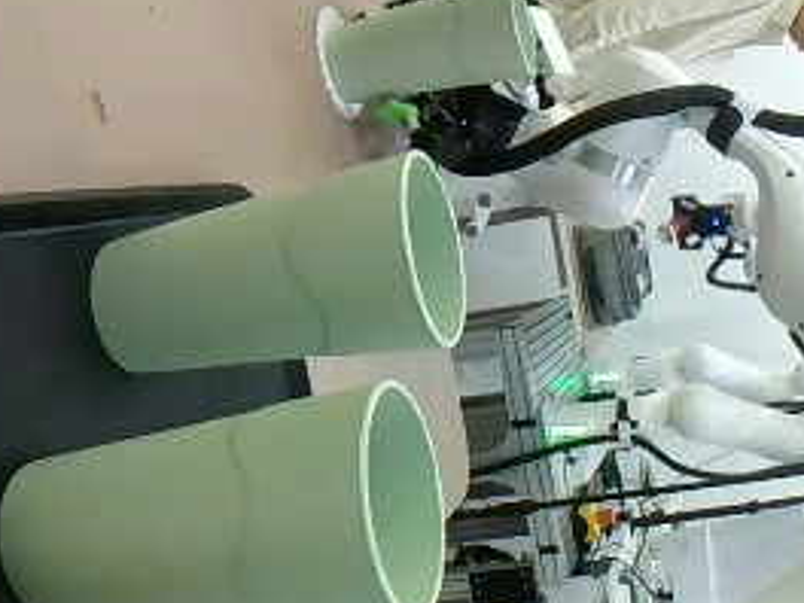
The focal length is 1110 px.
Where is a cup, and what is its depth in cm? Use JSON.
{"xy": [342, 266], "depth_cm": 42.3}
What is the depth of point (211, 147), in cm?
62.8
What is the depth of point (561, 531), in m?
2.51
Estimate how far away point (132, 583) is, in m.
0.38
